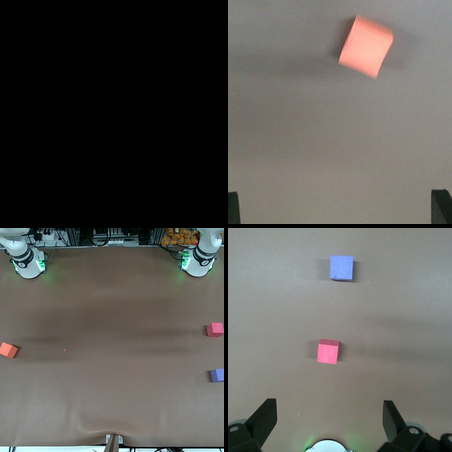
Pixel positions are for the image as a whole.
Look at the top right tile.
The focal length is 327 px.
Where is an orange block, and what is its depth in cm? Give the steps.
Position in the image: (366, 46)
Edge pixels: (346, 38), (385, 55)
Span in pixels = sqrt((385 - 346)^2 + (55 - 38)^2) = 43 px
Physical span: about 6.2 cm
Depth = focal length * physical span / span in pixels = 327 * 6.2 / 43 = 47.1 cm
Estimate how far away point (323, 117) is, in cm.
56.6
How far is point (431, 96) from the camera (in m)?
0.543
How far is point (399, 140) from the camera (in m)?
0.573
